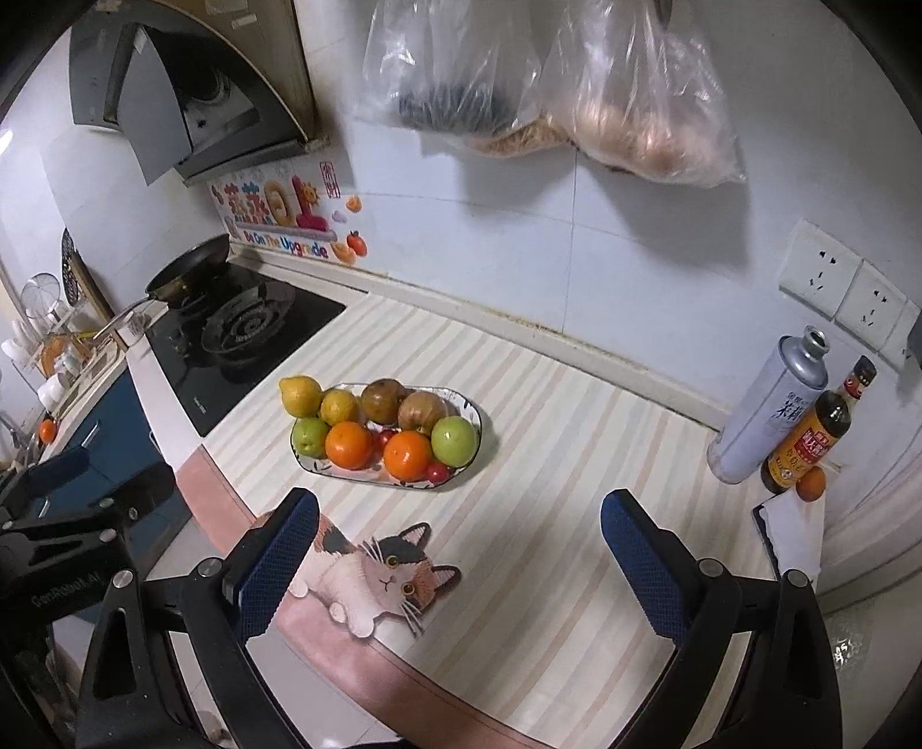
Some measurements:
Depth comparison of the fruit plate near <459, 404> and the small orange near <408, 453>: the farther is the fruit plate.
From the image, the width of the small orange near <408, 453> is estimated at 0.06 meters.
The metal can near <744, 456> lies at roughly 0.35 meters from the camera.
